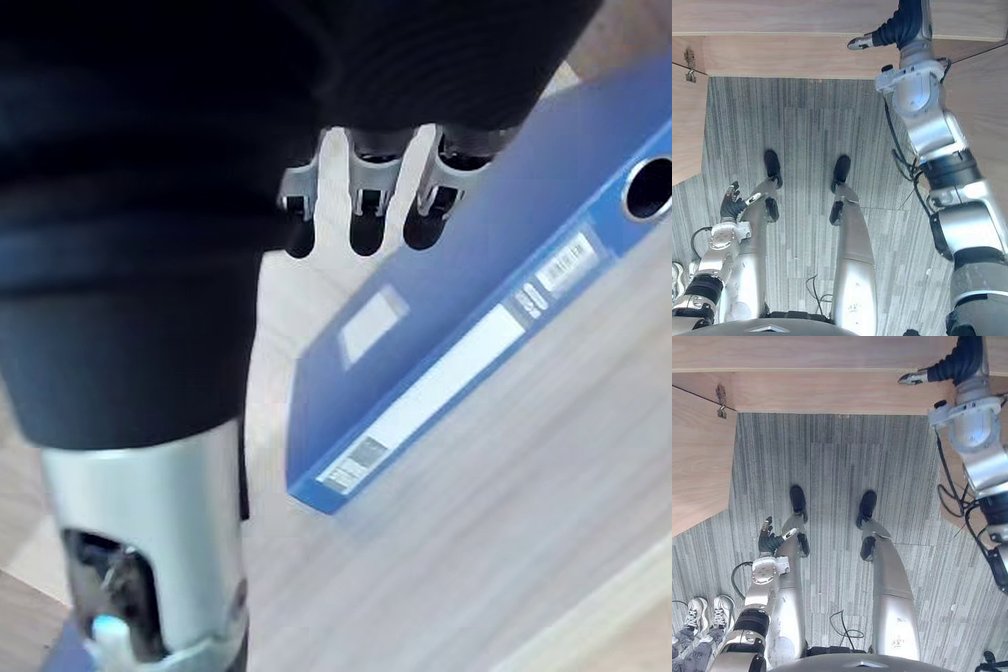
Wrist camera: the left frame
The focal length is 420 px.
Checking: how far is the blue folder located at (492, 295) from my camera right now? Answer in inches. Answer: 9.3 inches
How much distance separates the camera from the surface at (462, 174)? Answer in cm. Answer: 12.8 centimeters
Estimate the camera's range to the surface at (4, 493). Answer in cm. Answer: 43.1 centimeters
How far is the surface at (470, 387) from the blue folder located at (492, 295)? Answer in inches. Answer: 2.1 inches
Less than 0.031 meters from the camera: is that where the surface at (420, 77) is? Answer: no
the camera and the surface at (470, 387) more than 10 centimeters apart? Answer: yes
